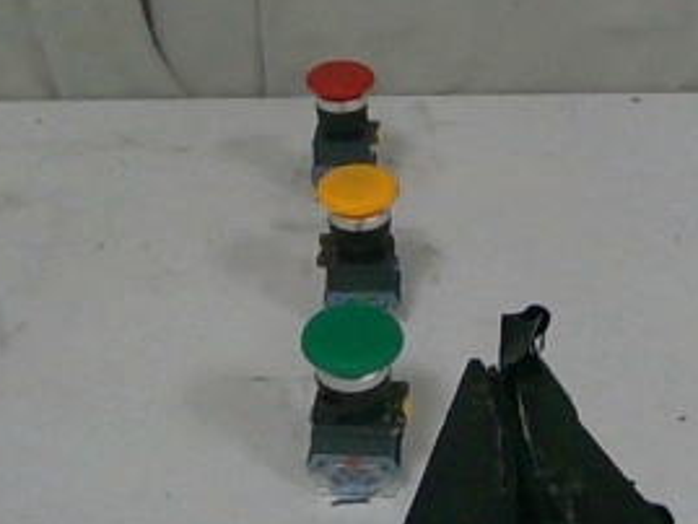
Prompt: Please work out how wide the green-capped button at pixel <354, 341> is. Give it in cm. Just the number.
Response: 3.7

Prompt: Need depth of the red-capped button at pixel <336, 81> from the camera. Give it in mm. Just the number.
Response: 572

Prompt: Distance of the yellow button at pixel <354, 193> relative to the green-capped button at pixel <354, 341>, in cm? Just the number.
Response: 10.0

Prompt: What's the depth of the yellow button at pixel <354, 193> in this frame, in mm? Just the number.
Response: 470

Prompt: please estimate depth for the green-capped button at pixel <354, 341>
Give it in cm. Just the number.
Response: 38.5

